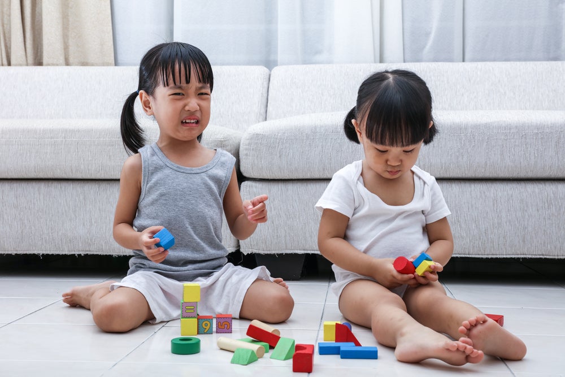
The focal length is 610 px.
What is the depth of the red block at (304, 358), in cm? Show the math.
Edge pixels: (303, 343), (303, 372)
Actual size ≈ 4.3 cm
Size in the image = 372 − 343 = 29 px
Depth = focal length × actual size / size in the image = 610 × 4.3 / 29 = 90.4 cm
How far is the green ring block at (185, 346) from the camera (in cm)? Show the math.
Edge pixels: (170, 345), (200, 345)
Actual size ≈ 4.8 cm
Size in the image = 200 − 170 = 30 px
Depth = focal length × actual size / size in the image = 610 × 4.8 / 30 = 97.6 cm
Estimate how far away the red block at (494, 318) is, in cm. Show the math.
Edge pixels: (485, 313), (503, 326)
Actual size ≈ 4.1 cm
Size in the image = √((503 − 485)² + (326 − 313)²) = 22 px
Depth = focal length × actual size / size in the image = 610 × 4.1 / 22 = 113.7 cm
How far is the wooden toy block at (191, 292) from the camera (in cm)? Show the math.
Edge pixels: (191, 282), (191, 302)
Actual size ≈ 3.5 cm
Size in the image = 302 − 282 = 20 px
Depth = focal length × actual size / size in the image = 610 × 3.5 / 20 = 106.8 cm
